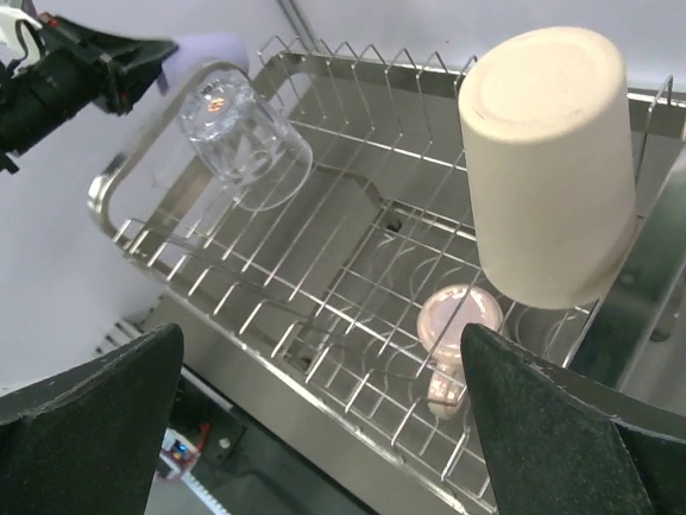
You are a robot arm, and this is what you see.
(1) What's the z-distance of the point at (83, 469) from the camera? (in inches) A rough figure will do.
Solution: 3 in.
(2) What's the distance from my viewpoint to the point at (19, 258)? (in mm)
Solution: 752 mm.
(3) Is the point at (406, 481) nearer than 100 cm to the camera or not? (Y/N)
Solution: Y.
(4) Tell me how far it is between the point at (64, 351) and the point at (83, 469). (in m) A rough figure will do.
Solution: 0.92 m.
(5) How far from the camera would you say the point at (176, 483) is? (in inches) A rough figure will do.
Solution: 27 in.
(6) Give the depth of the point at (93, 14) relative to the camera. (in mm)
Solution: 730 mm.
